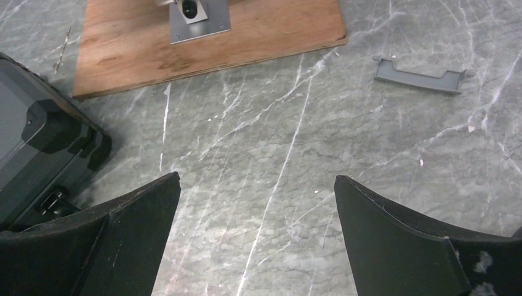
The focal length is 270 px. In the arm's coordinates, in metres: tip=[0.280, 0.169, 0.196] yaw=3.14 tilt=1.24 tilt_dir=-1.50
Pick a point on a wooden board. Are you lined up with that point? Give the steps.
Wooden board: at (129, 58)
Going straight down, the gripper lands at: (292, 217)
Offset right in the image: about -0.256 m
Offset up in the image: about 0.254 m
Image right, in the arm's axes = (cos(yaw), sin(yaw)) = (cos(3.14), sin(3.14)) = (-1.000, 0.002)
Image up, in the arm's axes = (-sin(yaw), cos(yaw)) = (-0.002, -1.000)
Move = offset right * image right + offset up * image up = -0.256 * (-1.000, 0.002) + 0.254 * (-0.002, -1.000) = (0.255, -0.255) m
New position = tip + move = (0.280, 0.169) + (0.255, -0.255) = (0.535, -0.086) m
Distance to move = sqrt(0.255^2 + (-0.255)^2) = 0.361 m
Lined up (within 0.02 m)? 0.361 >= 0.02, so no
